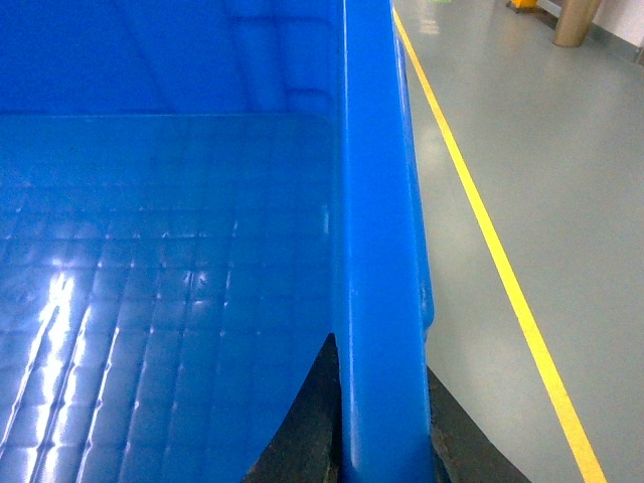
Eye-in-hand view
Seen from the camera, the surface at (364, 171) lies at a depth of 0.091 meters.
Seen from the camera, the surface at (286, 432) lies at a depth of 0.067 meters.
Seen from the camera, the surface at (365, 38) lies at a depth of 0.113 meters.
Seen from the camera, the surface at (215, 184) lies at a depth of 0.284 meters.
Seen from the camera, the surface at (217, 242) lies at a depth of 0.266 meters.
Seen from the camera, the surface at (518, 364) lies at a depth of 1.214 meters.
